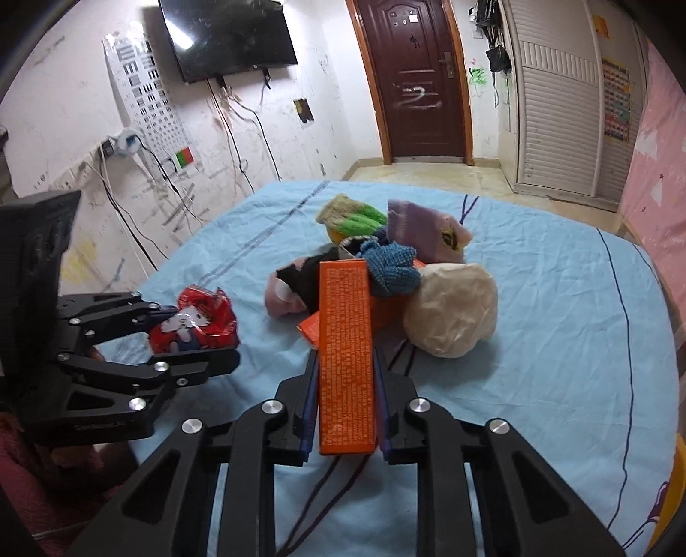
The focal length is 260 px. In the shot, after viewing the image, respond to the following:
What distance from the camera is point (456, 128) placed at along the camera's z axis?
6.331ft

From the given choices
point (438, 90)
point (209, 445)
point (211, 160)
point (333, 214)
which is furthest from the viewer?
point (438, 90)

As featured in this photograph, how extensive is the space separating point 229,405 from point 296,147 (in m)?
1.69

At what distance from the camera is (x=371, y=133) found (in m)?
2.24

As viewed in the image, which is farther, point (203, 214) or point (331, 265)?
point (203, 214)

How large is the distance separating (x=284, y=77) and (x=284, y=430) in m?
1.84

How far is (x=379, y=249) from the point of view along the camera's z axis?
138 millimetres

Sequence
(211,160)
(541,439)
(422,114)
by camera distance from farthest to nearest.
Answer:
(422,114), (211,160), (541,439)

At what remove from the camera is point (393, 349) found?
0.507ft

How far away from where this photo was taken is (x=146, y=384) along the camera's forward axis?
8.9 cm

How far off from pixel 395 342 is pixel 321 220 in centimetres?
12.6

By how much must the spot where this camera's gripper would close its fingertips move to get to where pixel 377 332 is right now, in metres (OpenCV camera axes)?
(0.020, -0.011, 0.035)

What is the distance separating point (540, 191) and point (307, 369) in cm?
223.7

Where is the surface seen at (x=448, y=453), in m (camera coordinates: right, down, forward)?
(0.028, 0.043, 0.057)

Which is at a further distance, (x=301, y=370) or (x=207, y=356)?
(x=301, y=370)

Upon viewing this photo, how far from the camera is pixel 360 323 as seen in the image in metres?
0.12

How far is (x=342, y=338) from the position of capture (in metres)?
0.11

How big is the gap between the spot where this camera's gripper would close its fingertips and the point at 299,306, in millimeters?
65

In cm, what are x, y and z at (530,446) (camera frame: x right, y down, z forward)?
(5.4, 4.5, 5.2)

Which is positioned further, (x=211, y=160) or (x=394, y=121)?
(x=394, y=121)

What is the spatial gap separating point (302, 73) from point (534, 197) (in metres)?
1.95

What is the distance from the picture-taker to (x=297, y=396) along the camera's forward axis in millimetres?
87

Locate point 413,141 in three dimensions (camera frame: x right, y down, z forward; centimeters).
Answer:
(66.6, -146.2, 217.9)

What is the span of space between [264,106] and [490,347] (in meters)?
1.54

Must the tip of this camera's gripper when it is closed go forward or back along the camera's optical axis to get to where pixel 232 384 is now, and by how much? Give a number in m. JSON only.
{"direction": "forward", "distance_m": 0.028}

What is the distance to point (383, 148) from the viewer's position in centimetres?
228.8

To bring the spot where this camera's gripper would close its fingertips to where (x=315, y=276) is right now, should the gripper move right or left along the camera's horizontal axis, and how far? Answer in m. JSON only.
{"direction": "left", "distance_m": 0.021}
